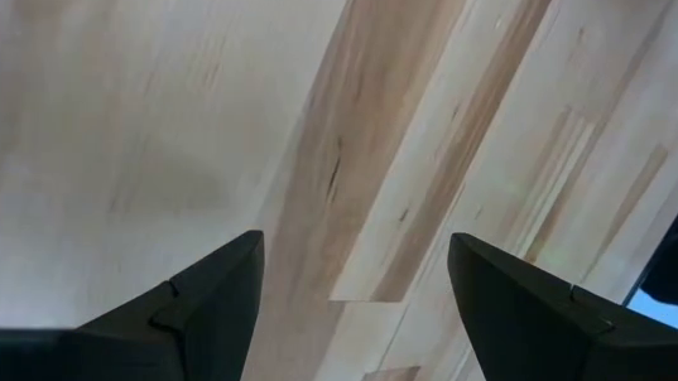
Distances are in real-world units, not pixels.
straight-line distance point (134, 87) to point (164, 163): 21 millimeters.
less depth (point (188, 321) vs point (134, 87)): Point (188, 321).
point (107, 257) → point (551, 213) length: 224 millimeters.
